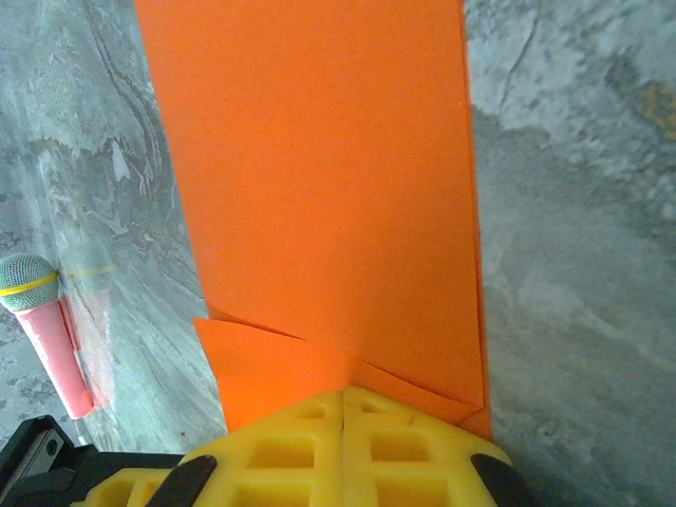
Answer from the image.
measured distance the paper near 317,157 to the spot at pixel 391,227:
2.3 cm
depth to the spot at pixel 66,481:
13.7 cm
the paper near 317,157 camera range:
8.4 cm
the spot at pixel 223,284 distance from lens:
13.1 cm
the spot at pixel 142,263 depth from viewpoint:
19.1 cm
lens-to-spot at pixel 505,306 distance:
6.1 cm
